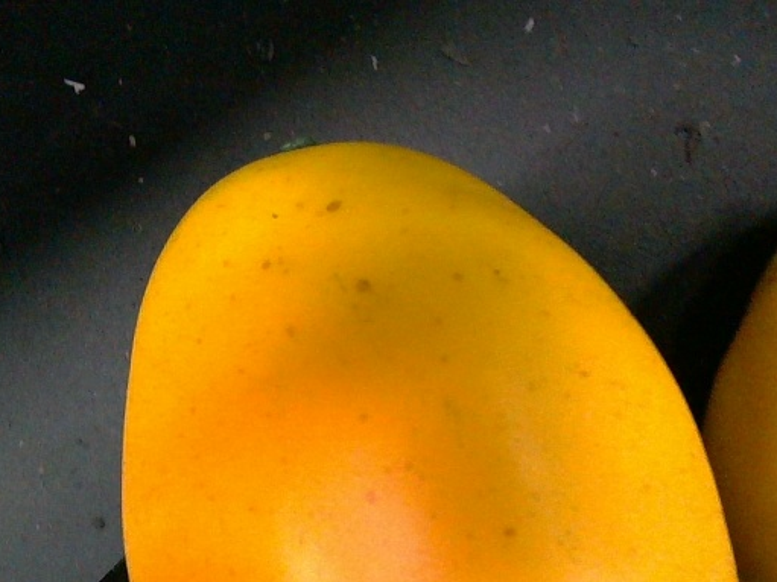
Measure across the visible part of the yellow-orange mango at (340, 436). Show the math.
Actual size ≈ 6.4 cm
Endpoints: (125, 436), (698, 436)
Size in the image = 698 - 125 = 573 px
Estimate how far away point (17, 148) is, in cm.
10.7
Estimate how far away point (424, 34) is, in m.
0.10
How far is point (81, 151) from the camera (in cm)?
10.6
